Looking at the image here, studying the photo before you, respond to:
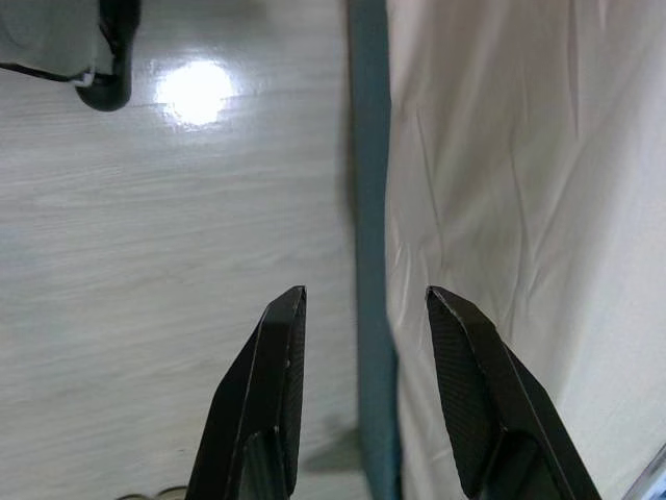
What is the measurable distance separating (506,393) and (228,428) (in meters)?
0.047

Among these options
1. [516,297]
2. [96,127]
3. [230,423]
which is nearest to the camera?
[230,423]

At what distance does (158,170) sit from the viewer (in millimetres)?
583

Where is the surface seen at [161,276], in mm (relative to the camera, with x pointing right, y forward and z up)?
(-256, 627, -47)

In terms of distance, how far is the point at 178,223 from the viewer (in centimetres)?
60.8

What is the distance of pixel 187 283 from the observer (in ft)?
2.103

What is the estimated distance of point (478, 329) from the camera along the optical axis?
0.085 metres

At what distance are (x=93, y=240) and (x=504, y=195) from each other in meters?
0.541

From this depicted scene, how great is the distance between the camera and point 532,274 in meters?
0.286

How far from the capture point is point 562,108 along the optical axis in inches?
9.63

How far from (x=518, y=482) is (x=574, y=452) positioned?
0.011 meters

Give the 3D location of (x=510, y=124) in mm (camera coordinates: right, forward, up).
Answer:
(121, 287, 82)

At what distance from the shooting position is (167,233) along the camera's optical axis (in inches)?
23.93

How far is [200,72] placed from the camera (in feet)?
1.840

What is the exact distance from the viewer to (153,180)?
0.585 meters

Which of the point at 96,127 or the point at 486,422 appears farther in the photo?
the point at 96,127

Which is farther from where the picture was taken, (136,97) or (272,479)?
(136,97)

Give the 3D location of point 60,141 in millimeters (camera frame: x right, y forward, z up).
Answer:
(-353, 542, 135)

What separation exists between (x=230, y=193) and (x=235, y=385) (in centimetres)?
56.4

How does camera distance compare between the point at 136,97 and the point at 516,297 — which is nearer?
the point at 516,297

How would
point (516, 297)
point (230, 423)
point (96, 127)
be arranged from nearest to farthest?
point (230, 423)
point (516, 297)
point (96, 127)

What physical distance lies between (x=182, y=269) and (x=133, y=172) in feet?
0.506

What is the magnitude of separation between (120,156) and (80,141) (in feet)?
0.163
